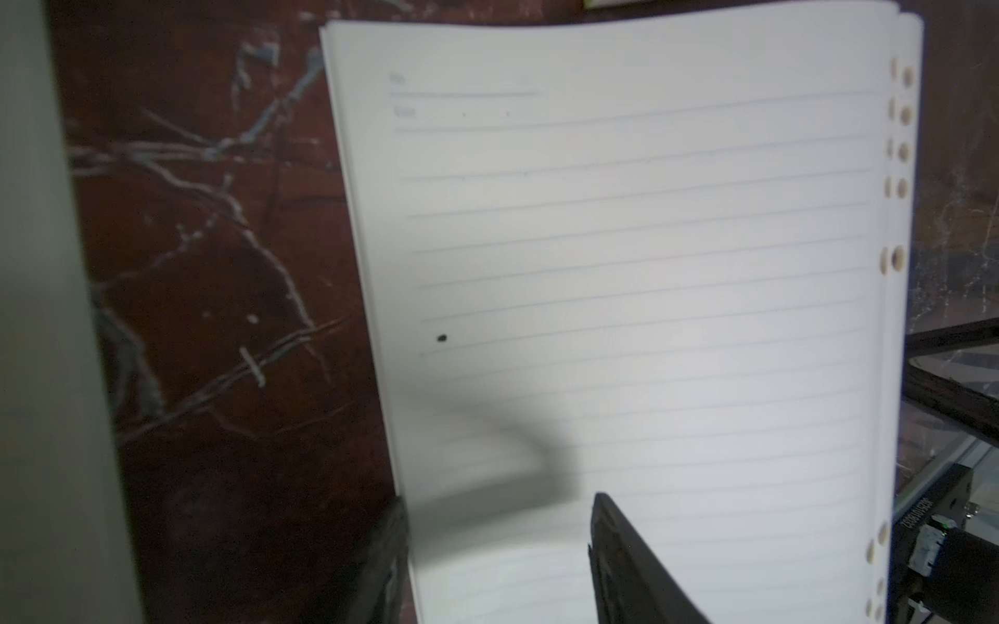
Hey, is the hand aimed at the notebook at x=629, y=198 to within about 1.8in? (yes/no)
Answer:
no
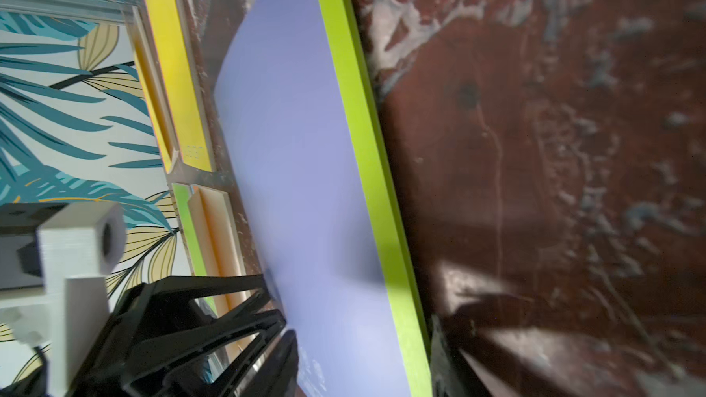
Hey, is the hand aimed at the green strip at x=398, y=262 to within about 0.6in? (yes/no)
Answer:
no
